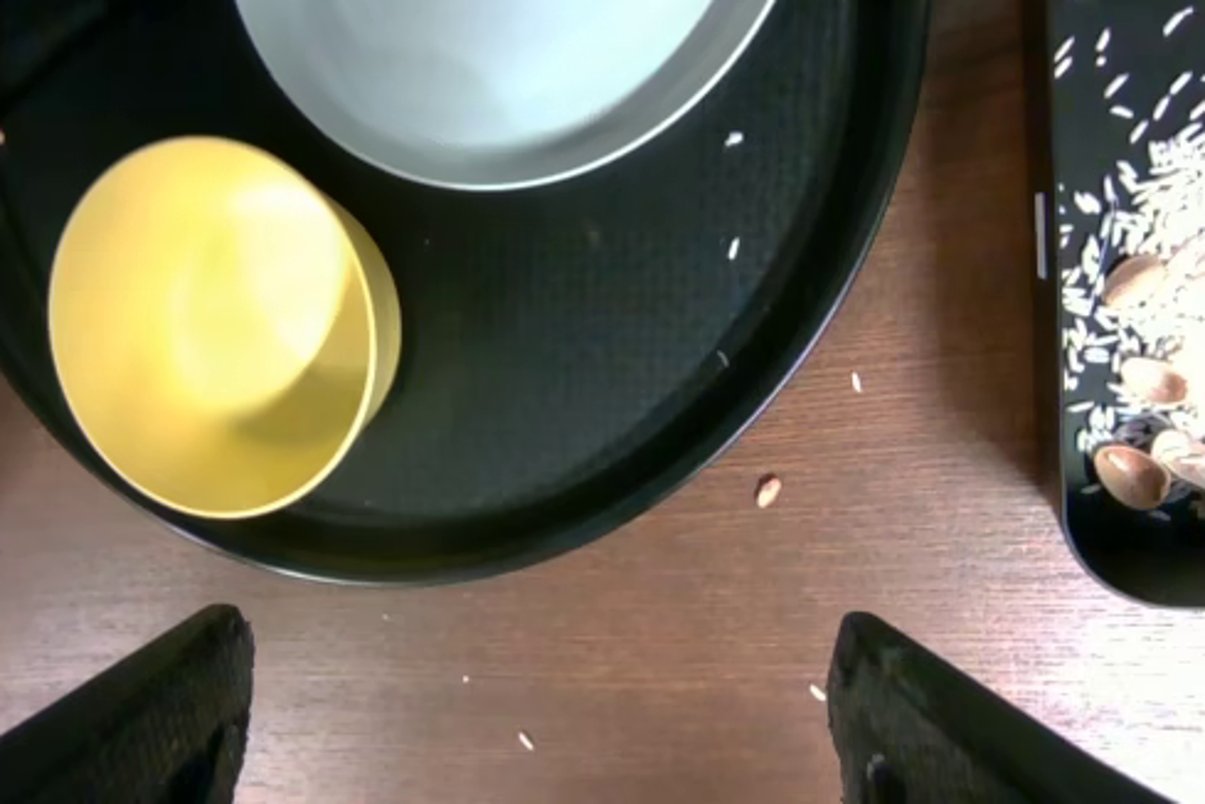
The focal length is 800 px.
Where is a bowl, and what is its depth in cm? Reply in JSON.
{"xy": [223, 284], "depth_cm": 29.5}
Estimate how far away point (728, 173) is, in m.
0.249
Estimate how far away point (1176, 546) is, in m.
0.225
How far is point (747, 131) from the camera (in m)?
0.245
